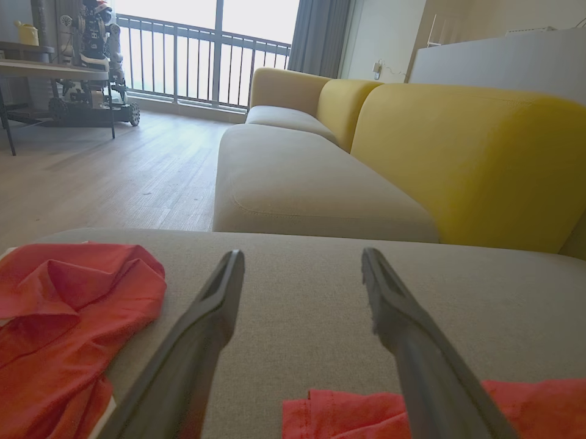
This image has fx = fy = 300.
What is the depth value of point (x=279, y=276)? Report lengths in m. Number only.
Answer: 0.366
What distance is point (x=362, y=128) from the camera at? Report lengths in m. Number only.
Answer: 1.444
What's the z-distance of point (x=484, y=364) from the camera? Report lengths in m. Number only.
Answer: 0.280
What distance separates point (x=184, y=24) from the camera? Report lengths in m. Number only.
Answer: 2.847
